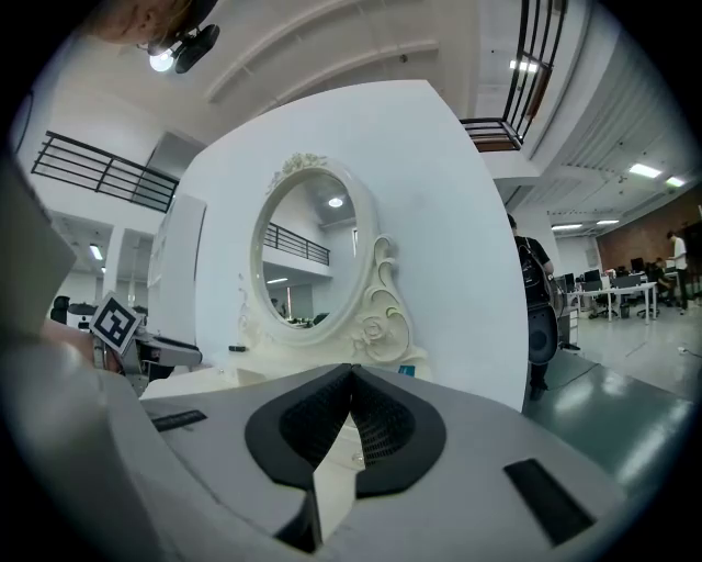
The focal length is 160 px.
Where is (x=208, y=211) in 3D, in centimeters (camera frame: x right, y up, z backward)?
(-107.9, 52.8, -97.4)

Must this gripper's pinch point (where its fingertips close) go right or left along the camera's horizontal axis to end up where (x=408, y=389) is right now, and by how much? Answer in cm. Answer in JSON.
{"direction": "right", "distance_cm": 3.7}

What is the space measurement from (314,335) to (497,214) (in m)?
0.611

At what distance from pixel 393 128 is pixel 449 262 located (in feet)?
1.762

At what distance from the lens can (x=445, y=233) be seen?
1.294 feet

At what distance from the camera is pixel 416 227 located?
0.424 metres

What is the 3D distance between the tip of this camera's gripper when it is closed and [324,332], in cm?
34.3

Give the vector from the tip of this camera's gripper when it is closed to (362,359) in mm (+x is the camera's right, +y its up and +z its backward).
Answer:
(36, -146, -287)

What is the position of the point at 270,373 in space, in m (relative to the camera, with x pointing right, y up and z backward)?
(-0.206, -0.238, -0.366)

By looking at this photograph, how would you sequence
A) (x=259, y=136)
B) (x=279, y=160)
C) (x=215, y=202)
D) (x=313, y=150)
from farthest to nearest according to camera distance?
(x=215, y=202)
(x=259, y=136)
(x=279, y=160)
(x=313, y=150)

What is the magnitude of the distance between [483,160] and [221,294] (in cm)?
122.5

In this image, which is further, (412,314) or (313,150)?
(313,150)

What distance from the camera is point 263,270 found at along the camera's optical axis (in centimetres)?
63.8

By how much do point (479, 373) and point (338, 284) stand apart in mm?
458

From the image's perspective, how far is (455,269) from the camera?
0.377 metres

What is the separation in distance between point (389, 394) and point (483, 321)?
1.350ft

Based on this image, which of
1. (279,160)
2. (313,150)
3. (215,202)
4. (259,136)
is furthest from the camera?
(215,202)

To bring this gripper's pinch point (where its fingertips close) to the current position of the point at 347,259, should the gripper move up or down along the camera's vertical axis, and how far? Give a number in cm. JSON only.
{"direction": "up", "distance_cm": 11.6}

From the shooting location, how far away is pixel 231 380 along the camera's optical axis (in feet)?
1.428

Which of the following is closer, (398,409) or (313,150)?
(398,409)

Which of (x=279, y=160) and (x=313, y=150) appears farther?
(x=279, y=160)

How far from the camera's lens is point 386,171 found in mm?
470

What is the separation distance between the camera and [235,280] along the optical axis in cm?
67.2

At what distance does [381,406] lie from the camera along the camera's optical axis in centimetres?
7.0

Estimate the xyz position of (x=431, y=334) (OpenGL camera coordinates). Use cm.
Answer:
(20.2, -13.4, -38.0)

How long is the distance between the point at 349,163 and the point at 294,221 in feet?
0.991

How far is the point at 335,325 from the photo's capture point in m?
0.421
